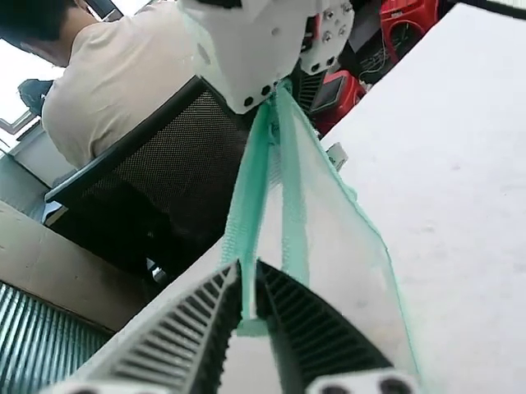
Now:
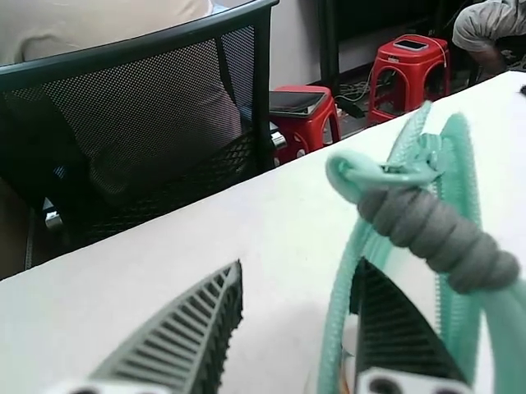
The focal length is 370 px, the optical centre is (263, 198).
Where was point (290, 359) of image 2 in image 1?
[321, 246]
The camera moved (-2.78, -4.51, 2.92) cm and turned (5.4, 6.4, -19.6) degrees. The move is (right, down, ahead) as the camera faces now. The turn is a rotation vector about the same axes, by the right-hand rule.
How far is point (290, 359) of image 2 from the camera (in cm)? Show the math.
Same point in image 1: (321, 246)
Lens distortion: small
Without the rotation = (321, 246) rotated by (-5.4, -6.4, 19.6) degrees = (255, 291)
Disparity in y = 291 − 359 = -68 px
Pixels from centre = 291 − 198 = 93 px
Depth = (focal length × move down − pixels from centre × move ahead) ÷ disparity = (370 × (-4.51) − 93 × 2.92) ÷ (-68) = (-1668.7 − 271.56) ÷ (-68) = -1940.26 ÷ (-68) = 28.5 cm
